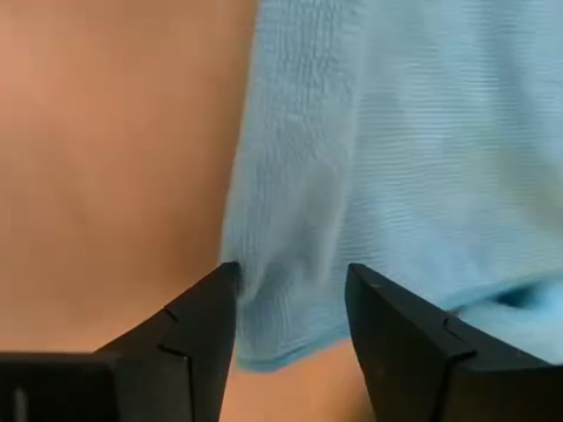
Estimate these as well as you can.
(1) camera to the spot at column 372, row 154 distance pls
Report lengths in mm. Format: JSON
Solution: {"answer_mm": 140}
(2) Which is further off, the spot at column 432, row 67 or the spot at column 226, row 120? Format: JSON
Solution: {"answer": "spot at column 432, row 67"}
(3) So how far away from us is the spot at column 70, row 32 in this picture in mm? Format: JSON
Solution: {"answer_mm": 94}
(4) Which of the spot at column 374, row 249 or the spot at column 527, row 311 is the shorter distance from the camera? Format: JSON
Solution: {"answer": "spot at column 374, row 249"}
